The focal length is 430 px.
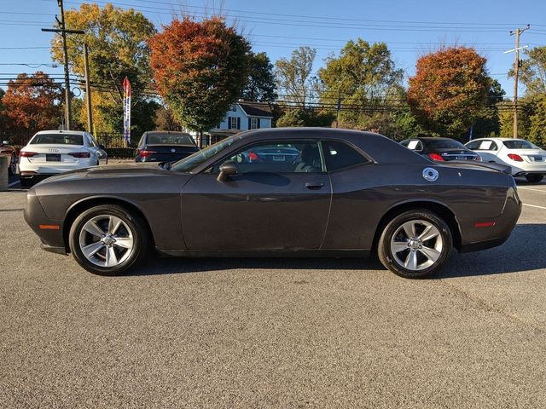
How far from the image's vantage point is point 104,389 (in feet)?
8.21

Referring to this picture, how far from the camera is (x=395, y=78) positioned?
6041 cm

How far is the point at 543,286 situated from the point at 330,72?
62.7 m

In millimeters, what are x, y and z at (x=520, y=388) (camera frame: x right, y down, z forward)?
(1493, 1107, 2600)

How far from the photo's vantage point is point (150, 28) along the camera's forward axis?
43.0 metres

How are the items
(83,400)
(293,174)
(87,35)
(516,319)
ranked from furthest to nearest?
(87,35) > (293,174) > (516,319) > (83,400)

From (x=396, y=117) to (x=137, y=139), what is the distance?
26979 millimetres

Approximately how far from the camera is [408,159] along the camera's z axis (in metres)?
4.57

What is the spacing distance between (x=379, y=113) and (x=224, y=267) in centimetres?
4501

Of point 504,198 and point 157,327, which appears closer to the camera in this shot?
point 157,327

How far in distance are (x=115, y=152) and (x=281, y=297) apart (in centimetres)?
2349

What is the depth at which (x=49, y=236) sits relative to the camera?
14.4 feet

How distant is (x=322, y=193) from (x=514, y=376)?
2.24 metres

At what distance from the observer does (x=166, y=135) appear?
12.0 m

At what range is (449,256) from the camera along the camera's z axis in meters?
4.54

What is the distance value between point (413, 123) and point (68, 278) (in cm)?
4381

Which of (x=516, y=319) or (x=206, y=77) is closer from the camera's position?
(x=516, y=319)

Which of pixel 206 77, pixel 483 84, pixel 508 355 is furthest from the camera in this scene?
pixel 483 84

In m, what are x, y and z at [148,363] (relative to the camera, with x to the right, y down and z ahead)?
(-0.81, 1.03, 2.80)

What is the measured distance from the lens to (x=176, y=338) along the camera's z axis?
3.13 m

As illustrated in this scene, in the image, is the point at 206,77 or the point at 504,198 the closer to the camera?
the point at 504,198

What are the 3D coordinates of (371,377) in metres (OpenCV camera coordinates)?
(0.62, 1.08, 2.70)

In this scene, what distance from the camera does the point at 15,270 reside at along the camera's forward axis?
179 inches
